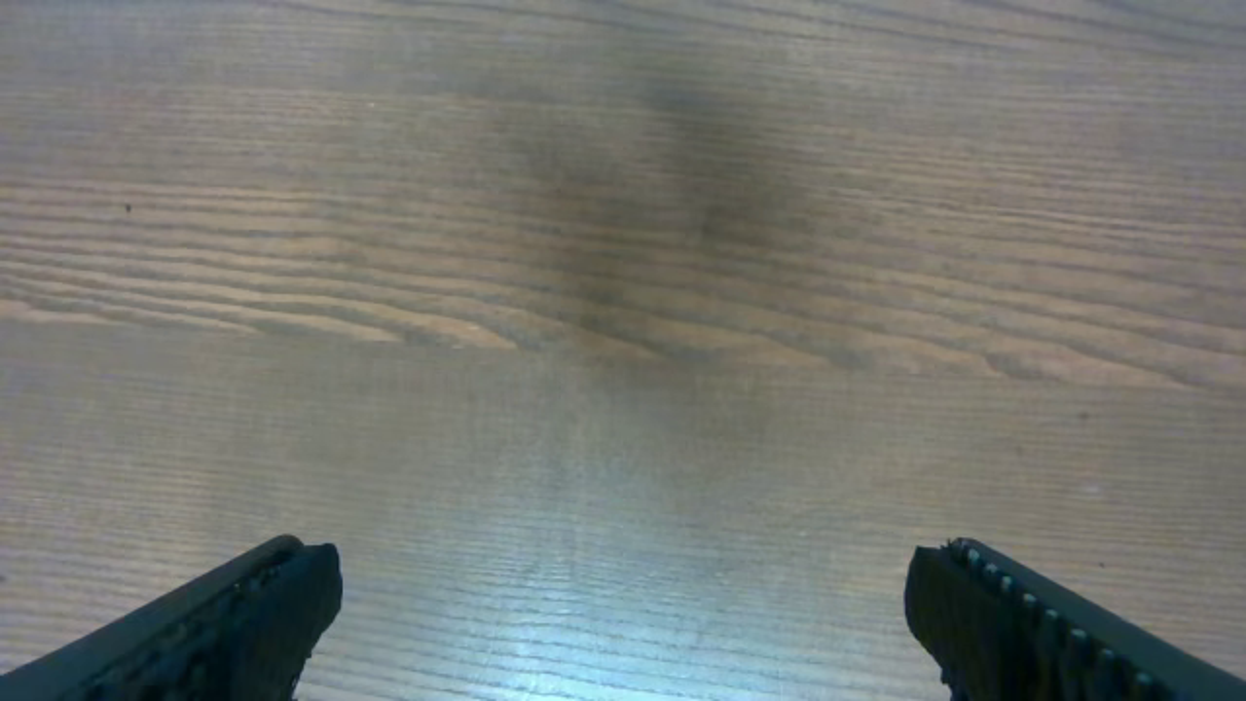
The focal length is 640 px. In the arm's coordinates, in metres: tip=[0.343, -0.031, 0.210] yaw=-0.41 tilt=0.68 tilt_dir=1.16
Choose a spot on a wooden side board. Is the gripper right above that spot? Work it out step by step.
Wooden side board: at (629, 528)
Where the gripper would land: (623, 522)
Gap right in the image ≈ 0.003 m
Gap up in the image ≈ -0.003 m
Image right, in the arm's axes = (cos(yaw), sin(yaw)) = (cos(-0.41), sin(-0.41)) = (0.917, -0.399)
Image up, in the arm's axes = (-sin(yaw), cos(yaw)) = (0.399, 0.917)
Move = gap right × image right + gap up × image up = 0.003 × (0.917, -0.399) + (-0.003) × (0.399, 0.917) = (0.002, -0.004) m
New position = tip + move = (0.343, -0.031) + (0.002, -0.004) = (0.345, -0.035) m
Distance to move = √(0.002² + (-0.004)²) = 0.004 m
Lined up (within 0.02 m)? 0.004 < 0.02, so yes
